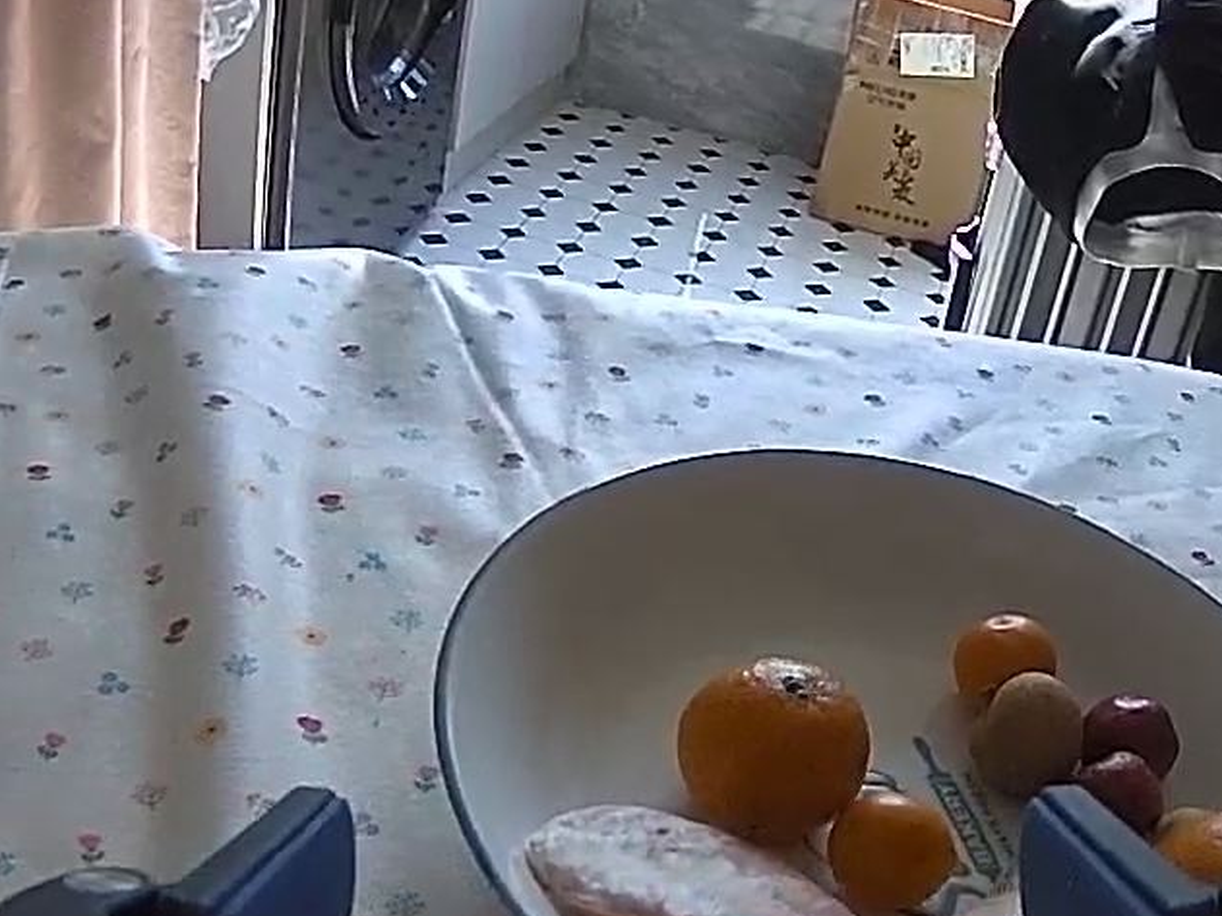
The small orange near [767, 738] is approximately 39 mm in width.
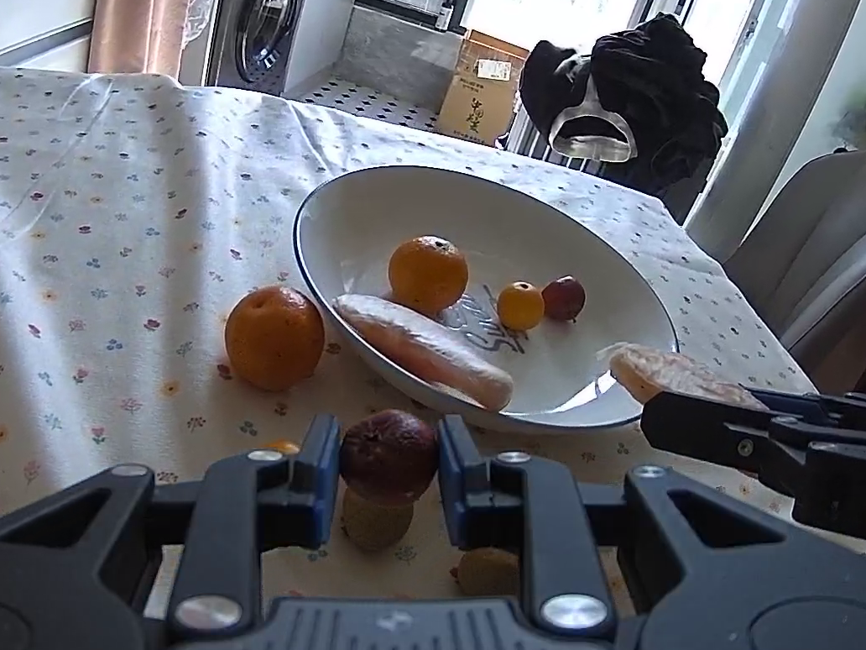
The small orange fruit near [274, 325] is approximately 41 mm in width.
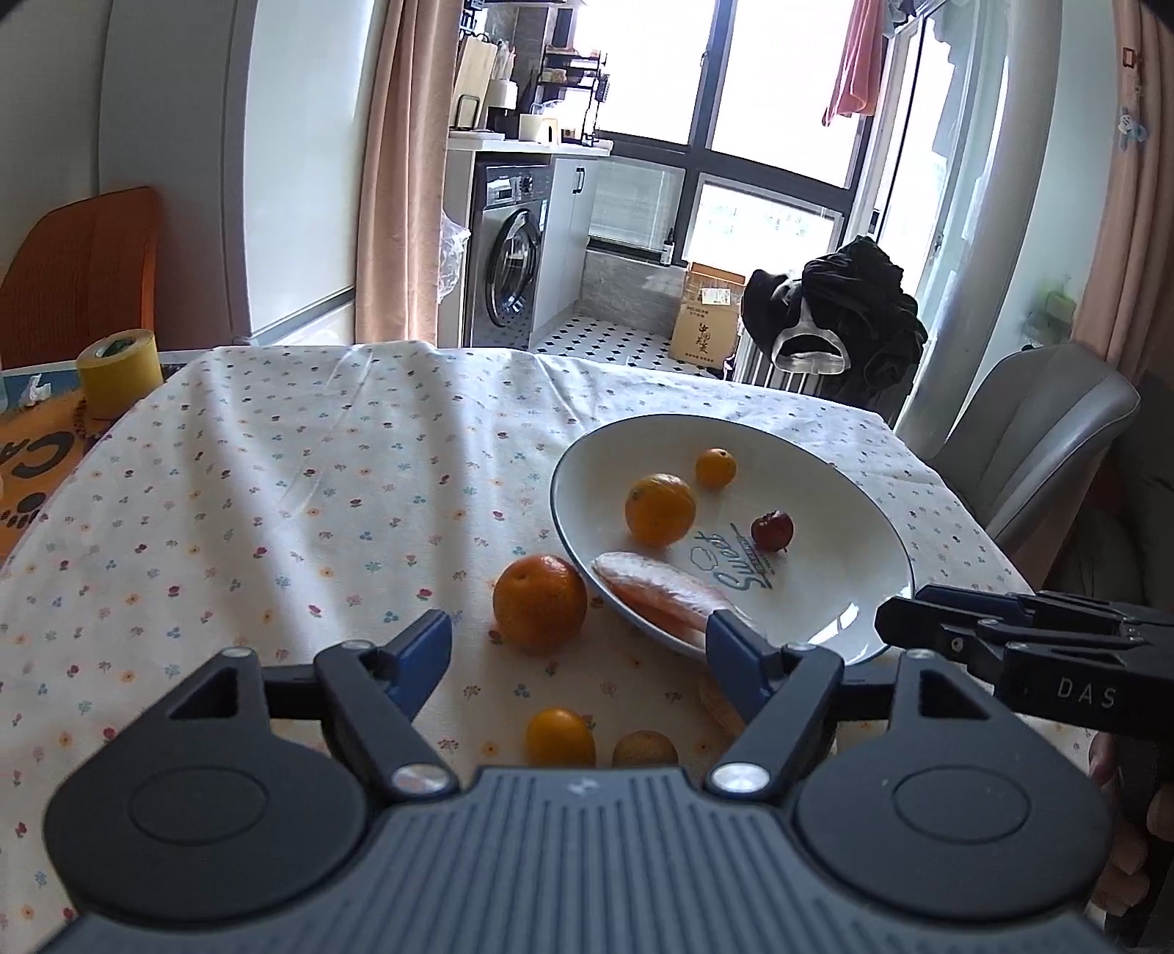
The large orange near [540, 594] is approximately 40 mm in width.
